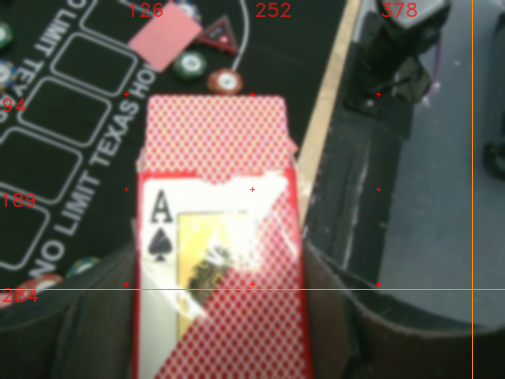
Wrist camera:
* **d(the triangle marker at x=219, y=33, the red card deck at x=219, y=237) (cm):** 45
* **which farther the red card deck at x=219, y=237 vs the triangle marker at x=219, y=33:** triangle marker
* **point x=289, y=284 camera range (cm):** 13
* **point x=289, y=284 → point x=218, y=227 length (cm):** 3
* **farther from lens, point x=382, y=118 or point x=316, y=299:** point x=382, y=118
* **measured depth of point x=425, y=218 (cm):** 48
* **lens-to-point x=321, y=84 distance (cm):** 52
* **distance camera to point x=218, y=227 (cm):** 13
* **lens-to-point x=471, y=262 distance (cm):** 48
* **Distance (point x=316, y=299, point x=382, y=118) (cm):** 47
